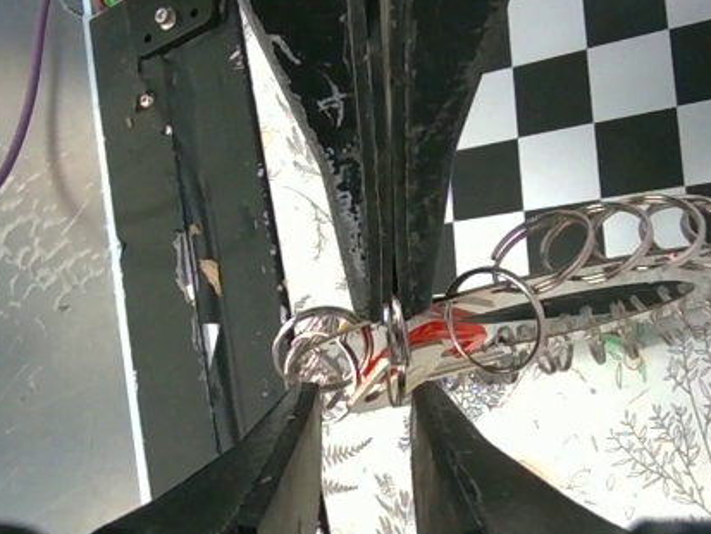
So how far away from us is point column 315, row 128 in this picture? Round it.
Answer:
In this image, the depth of point column 315, row 128 is roughly 11 cm.
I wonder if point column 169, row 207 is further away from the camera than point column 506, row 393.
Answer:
Yes
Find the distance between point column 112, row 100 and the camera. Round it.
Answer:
The z-distance from the camera to point column 112, row 100 is 52 cm.
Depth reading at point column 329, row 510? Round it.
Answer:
The camera sees point column 329, row 510 at a depth of 41 cm.
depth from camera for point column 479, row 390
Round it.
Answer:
From where the picture was taken, point column 479, row 390 is about 37 cm away.
